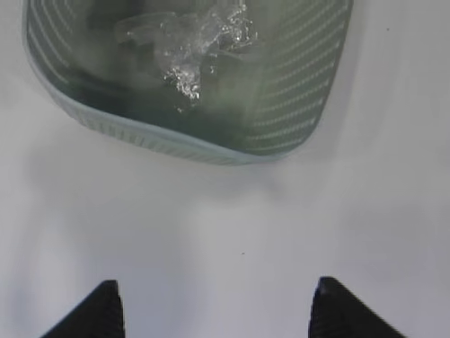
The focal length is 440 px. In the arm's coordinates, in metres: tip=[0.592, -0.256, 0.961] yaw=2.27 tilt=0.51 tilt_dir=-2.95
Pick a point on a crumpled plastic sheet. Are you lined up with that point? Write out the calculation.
Crumpled plastic sheet: at (191, 46)
Going straight down, the gripper lands at: (140, 242)
Offset right in the image ≈ 0.027 m
Offset up in the image ≈ 0.118 m
Image right, in the arm's axes = (cos(yaw), sin(yaw)) = (cos(2.27), sin(2.27)) = (-0.644, 0.765)
Image up, in the arm's axes = (-sin(yaw), cos(yaw)) = (-0.765, -0.644)
Move = offset right × image right + offset up × image up = 0.027 × (-0.644, 0.765) + 0.118 × (-0.765, -0.644) = (-0.108, -0.055) m
New position = tip + move = (0.592, -0.256) + (-0.108, -0.055) = (0.484, -0.311) m
Length of the move = √((-0.108)² + (-0.055)²) = 0.121 m
Lined up (within 0.02 m)? 0.121 ≥ 0.02, so no
